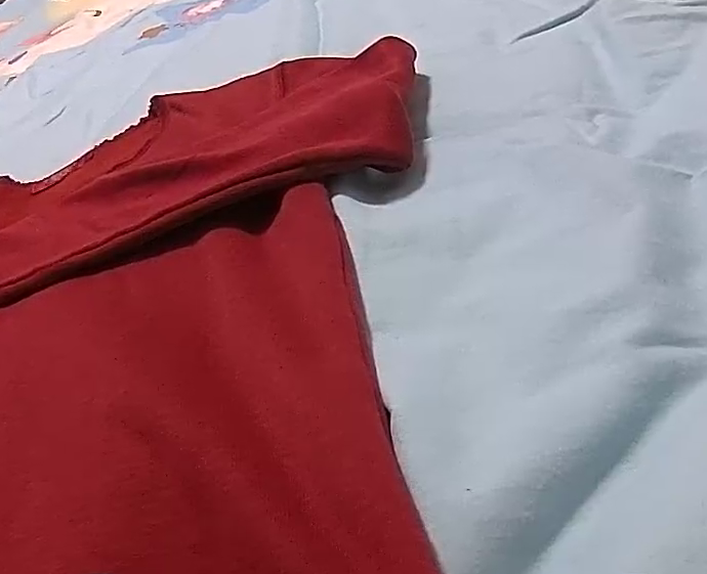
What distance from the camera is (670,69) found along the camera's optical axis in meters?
0.410

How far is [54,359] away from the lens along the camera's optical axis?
1.041 ft

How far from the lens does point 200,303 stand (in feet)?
1.065

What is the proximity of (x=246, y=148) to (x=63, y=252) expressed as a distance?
11.5 cm

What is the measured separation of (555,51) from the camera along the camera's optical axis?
0.473 m

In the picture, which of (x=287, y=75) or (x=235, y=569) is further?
(x=287, y=75)

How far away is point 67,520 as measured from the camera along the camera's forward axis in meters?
0.242

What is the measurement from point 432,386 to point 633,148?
177 millimetres

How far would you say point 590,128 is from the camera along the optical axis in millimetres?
376

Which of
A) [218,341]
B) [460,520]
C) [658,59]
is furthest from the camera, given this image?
[658,59]

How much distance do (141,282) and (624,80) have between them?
0.954 ft

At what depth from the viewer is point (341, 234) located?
0.338m

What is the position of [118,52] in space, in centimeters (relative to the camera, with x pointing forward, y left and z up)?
(88.8, 29.0, 29.9)

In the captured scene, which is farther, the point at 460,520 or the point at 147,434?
the point at 147,434

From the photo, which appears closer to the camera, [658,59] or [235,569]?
[235,569]

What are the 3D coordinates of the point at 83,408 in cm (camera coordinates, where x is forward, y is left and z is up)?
(28.4, 10.7, -4.6)

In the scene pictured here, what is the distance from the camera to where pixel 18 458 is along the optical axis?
271mm

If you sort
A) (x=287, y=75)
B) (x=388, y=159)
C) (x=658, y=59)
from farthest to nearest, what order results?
(x=287, y=75)
(x=658, y=59)
(x=388, y=159)

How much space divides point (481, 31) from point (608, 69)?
0.142 metres

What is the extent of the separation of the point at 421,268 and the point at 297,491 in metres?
0.125

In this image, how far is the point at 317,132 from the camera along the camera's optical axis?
393 mm

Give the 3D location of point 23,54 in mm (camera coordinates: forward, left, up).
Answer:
(1267, 604, 446)

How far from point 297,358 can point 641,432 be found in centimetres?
12.2
